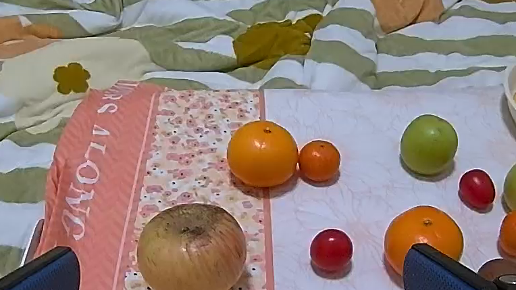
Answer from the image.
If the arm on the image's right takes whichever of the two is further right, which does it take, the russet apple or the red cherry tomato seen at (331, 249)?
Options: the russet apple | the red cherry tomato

the red cherry tomato

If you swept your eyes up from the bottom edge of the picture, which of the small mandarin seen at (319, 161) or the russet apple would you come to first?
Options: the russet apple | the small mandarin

the russet apple

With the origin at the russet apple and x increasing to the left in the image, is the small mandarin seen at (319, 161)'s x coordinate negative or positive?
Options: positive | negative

negative

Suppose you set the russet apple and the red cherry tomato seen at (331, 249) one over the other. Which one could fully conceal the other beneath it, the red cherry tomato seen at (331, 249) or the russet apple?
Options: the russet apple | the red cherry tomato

the russet apple

